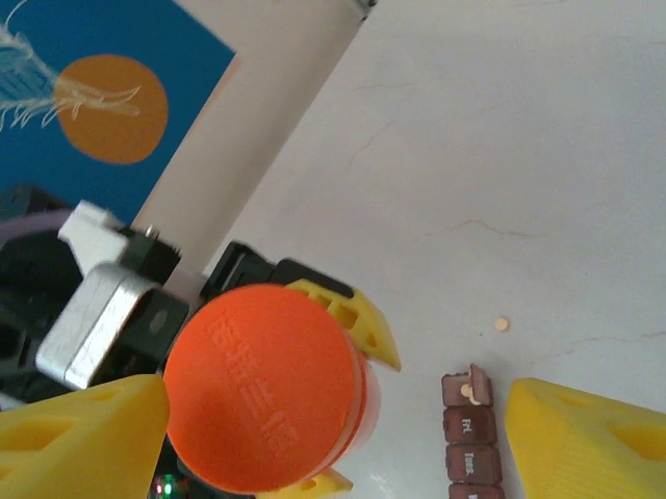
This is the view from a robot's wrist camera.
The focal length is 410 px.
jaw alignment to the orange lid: left 18 millimeters, then up 1 millimeter
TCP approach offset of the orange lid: 6 millimeters
